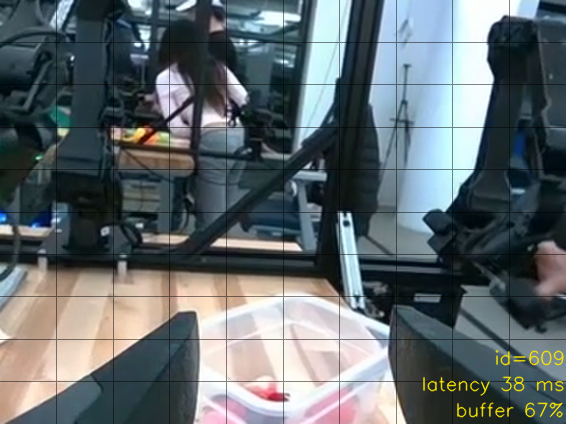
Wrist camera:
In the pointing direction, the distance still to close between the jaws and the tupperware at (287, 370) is 31.2 centimetres.
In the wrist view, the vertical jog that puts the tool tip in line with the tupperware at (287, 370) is 22.0 centimetres down.
